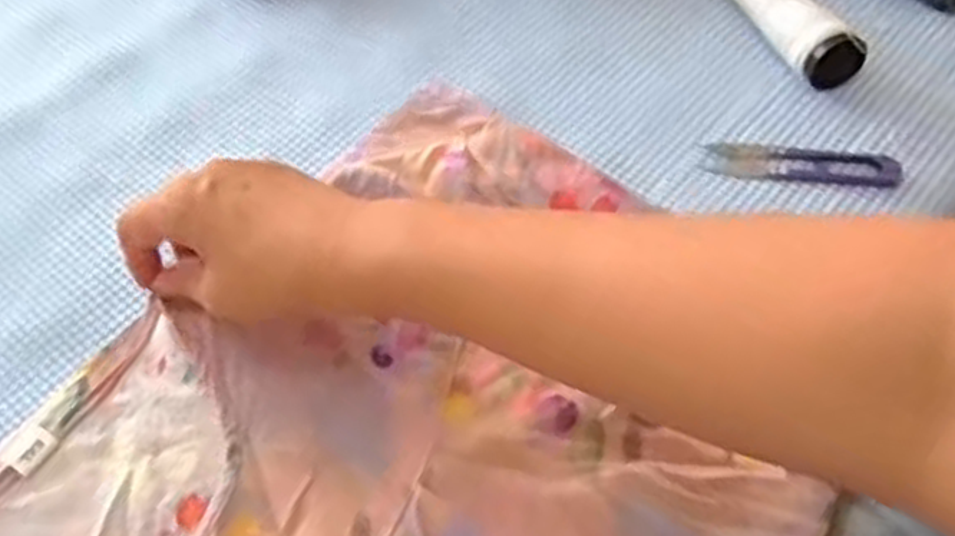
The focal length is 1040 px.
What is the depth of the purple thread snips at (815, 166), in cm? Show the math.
Endpoints: (703, 158), (903, 175)
Physical span ≈ 11.1 cm
Span in the image = √((903 − 703)² + (175 − 158)²) = 201 px
Distance from the camera = focal length × physical span / span in the image = 1040 × 11.1 / 201 = 57.4 cm
